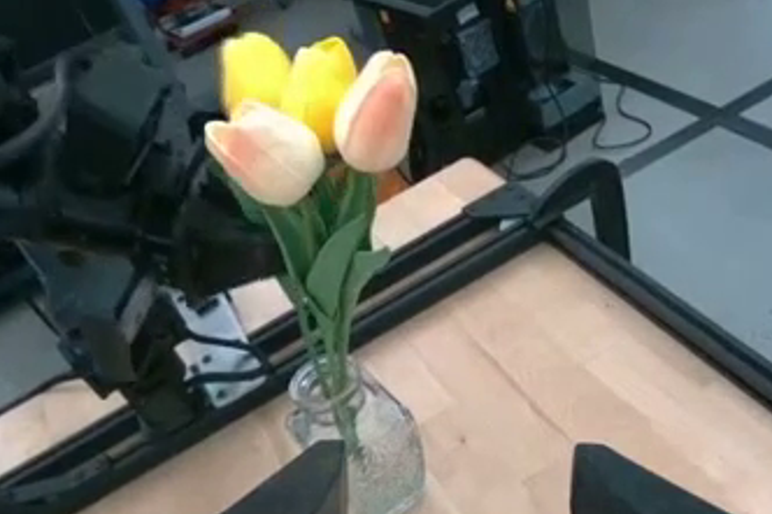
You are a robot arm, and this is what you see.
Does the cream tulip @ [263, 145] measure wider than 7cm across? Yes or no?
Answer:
no
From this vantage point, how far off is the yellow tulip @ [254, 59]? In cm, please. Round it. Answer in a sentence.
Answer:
The camera is separated from the yellow tulip @ [254, 59] by 31cm.
